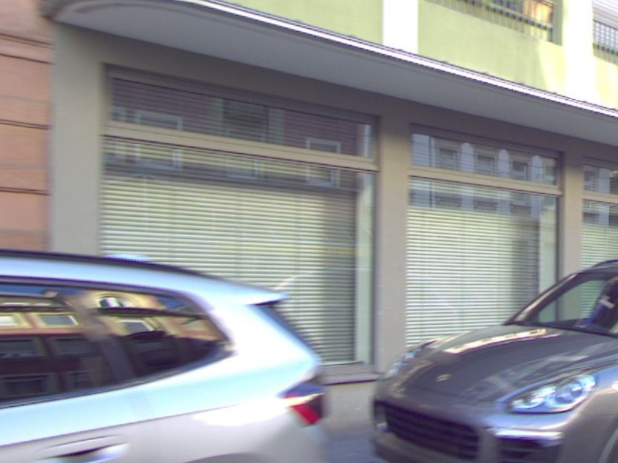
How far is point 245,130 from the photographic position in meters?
7.47

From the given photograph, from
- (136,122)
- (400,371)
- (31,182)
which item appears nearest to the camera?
(400,371)

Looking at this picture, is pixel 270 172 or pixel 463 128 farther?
pixel 463 128

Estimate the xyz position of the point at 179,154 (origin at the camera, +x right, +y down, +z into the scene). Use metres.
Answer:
(-1.14, -0.66, 7.17)

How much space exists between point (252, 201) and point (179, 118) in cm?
99

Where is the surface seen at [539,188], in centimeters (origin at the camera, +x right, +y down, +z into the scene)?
(287, -53, 887)

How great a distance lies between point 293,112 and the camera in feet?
25.2

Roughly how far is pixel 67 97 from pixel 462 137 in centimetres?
411

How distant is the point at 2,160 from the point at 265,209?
7.91 ft

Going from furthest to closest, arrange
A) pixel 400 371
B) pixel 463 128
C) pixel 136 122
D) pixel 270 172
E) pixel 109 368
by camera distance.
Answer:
1. pixel 463 128
2. pixel 270 172
3. pixel 136 122
4. pixel 400 371
5. pixel 109 368

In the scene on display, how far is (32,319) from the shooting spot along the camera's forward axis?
4.01 m

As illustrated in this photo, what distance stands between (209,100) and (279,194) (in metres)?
1.13

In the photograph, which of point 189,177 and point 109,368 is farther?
point 189,177

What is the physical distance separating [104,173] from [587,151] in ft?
19.4

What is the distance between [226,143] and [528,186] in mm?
3884

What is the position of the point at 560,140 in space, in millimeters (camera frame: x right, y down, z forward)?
(3187, -1132, 9025)

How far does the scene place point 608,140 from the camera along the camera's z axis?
9487 mm

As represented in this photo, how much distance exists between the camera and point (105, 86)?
6870 millimetres

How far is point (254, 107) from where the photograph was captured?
753 cm

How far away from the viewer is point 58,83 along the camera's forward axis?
6159mm

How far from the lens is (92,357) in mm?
2755

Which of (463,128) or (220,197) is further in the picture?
(463,128)

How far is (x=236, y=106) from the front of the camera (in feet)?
24.4
